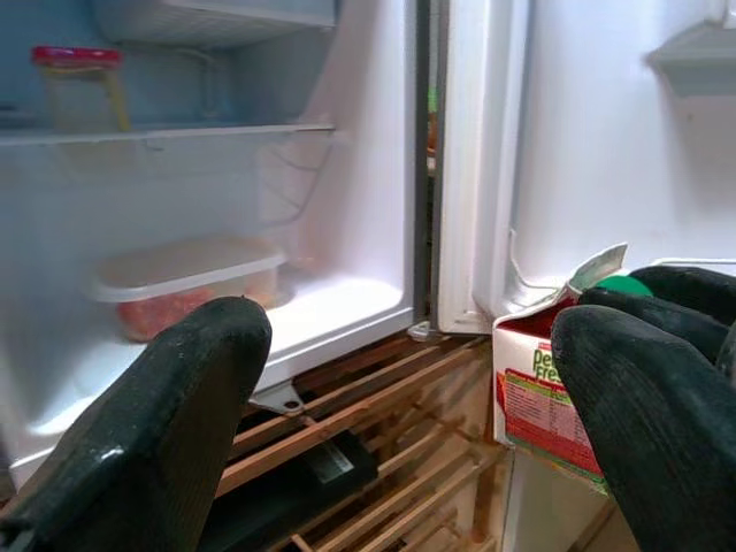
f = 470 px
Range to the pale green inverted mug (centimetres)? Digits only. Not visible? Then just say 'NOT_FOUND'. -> NOT_FOUND
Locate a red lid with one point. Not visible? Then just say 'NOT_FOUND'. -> (x=76, y=55)
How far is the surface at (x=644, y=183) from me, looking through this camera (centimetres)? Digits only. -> 39.4
